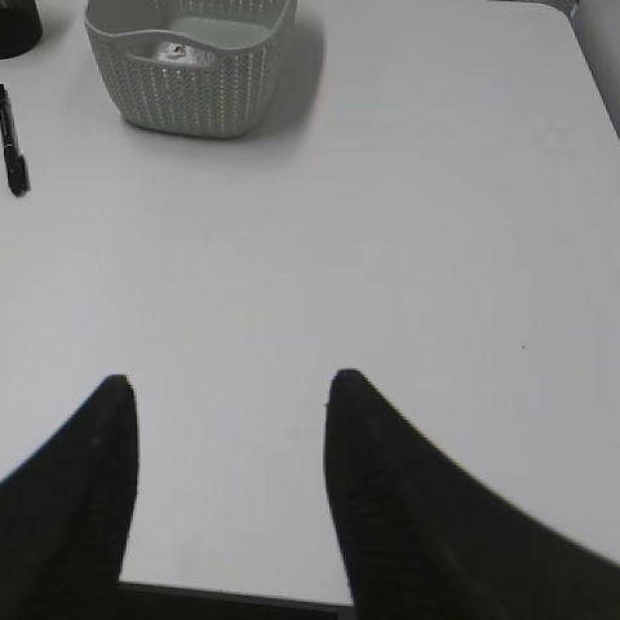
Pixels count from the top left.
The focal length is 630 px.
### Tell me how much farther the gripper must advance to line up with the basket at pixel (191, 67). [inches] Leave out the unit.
14.8

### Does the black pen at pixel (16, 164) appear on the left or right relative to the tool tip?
left

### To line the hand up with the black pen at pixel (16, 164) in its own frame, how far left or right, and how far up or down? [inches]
6.3 left, then 1.7 down

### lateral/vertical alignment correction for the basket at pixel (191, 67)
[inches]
0.9 left, then 1.1 up

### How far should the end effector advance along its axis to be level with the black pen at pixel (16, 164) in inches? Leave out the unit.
15.2

